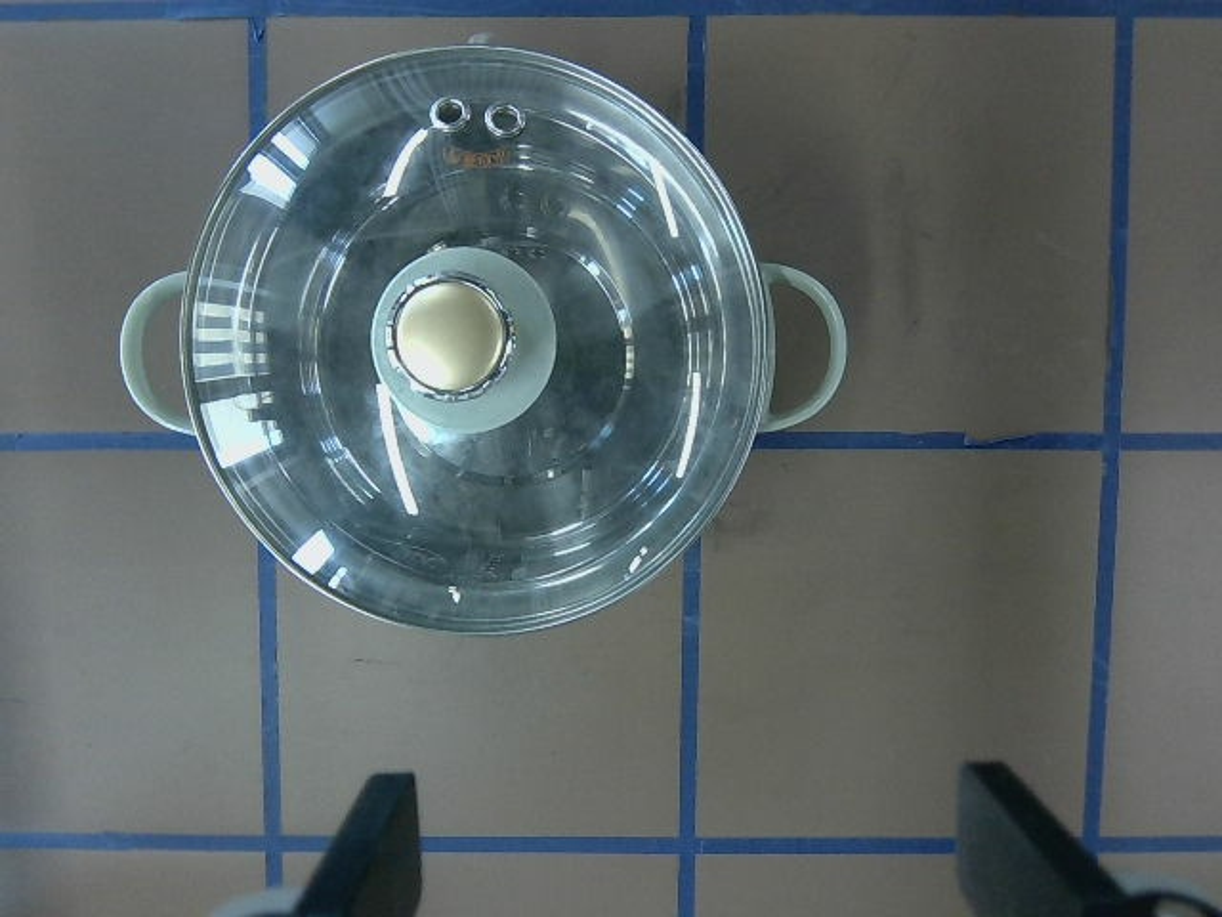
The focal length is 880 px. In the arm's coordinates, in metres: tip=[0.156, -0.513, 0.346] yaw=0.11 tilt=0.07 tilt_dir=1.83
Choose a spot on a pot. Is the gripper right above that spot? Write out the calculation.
Pot: pixel (837, 344)
Going straight down, the gripper lands at: (651, 585)
Gap right in the image ≈ 0.079 m
Gap up in the image ≈ 0.099 m
Image right, in the arm's axes = (cos(yaw), sin(yaw)) = (cos(0.11), sin(0.11)) = (0.994, 0.110)
Image up, in the arm's axes = (-sin(yaw), cos(yaw)) = (-0.110, 0.994)
Move = gap right × image right + gap up × image up = 0.079 × (0.994, 0.110) + 0.099 × (-0.110, 0.994) = (0.068, 0.107) m
Goal = tip + move = (0.156, -0.513) + (0.068, 0.107) = (0.224, -0.406) m
Distance to move = √(0.068² + 0.107²) = 0.127 m
Lined up (within 0.02 m)? 0.127 ≥ 0.02, so no
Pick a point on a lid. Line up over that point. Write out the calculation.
Lid: pixel (594, 480)
Going straight down, the gripper lands at: (651, 585)
Gap right in the image ≈ -0.026 m
Gap up in the image ≈ 0.041 m
Image right, in the arm's axes = (cos(yaw), sin(yaw)) = (cos(0.11), sin(0.11)) = (0.994, 0.110)
Image up, in the arm's axes = (-sin(yaw), cos(yaw)) = (-0.110, 0.994)
Move = gap right × image right + gap up × image up = -0.026 × (0.994, 0.110) + 0.041 × (-0.110, 0.994) = (-0.030, 0.038) m
Goal = tip + move = (0.156, -0.513) + (-0.030, 0.038) = (0.126, -0.475) m
Distance to move = √((-0.030)² + 0.038²) = 0.048 m
Lined up already (within 0.02 m)? 0.048 ≥ 0.02, so no
